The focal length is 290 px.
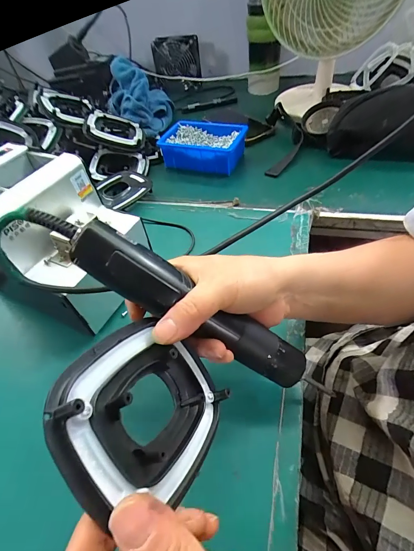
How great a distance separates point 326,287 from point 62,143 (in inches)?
21.12

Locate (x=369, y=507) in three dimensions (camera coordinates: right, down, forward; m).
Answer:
(0.158, 0.226, 0.287)

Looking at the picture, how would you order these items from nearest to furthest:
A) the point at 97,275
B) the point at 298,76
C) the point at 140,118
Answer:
the point at 97,275 → the point at 140,118 → the point at 298,76

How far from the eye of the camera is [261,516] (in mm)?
221

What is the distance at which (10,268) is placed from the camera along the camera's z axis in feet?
0.770

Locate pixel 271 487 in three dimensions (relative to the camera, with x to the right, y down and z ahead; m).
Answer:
(0.051, 0.168, 0.233)

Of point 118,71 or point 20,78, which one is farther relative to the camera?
point 20,78

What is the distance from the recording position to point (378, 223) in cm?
42.5

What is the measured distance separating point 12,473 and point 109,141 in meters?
0.515

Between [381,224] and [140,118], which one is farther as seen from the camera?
[140,118]

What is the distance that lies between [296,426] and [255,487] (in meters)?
0.058

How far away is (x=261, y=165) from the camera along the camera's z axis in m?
0.543

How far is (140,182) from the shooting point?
1.702 feet

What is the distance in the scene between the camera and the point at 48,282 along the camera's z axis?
303 mm

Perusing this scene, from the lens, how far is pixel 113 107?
0.675 m

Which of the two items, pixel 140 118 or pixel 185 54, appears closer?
pixel 140 118

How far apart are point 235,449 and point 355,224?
349mm

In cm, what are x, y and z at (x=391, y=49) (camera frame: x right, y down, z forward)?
(38.5, -47.2, 61.5)

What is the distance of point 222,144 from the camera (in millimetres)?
564

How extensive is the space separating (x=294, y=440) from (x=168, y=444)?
0.127 m

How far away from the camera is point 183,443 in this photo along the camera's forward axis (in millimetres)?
176

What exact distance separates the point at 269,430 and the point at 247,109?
0.785m

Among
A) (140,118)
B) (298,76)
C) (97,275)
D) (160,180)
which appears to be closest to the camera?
(97,275)
